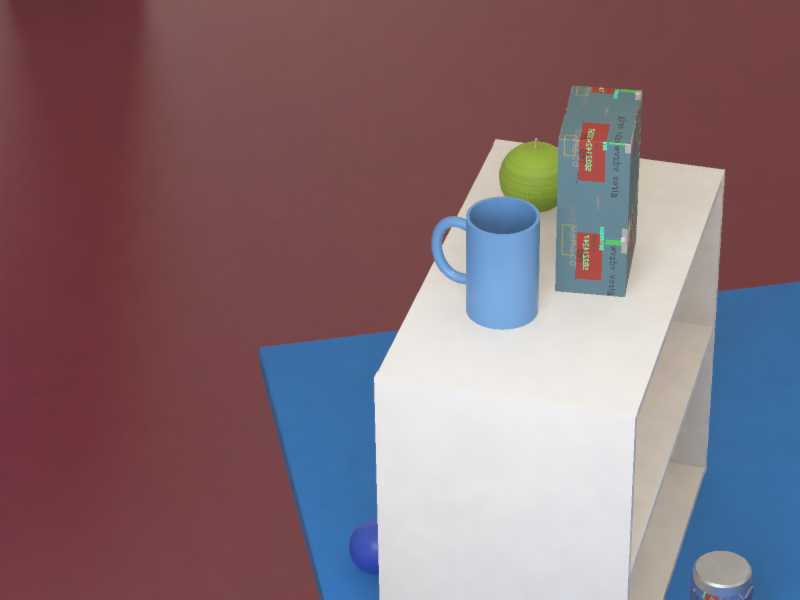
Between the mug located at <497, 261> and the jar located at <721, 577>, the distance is 0.4 m.
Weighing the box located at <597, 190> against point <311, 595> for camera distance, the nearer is the box located at <597, 190>.
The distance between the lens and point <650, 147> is 5.1 m.
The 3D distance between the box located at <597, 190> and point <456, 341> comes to 0.2 m.
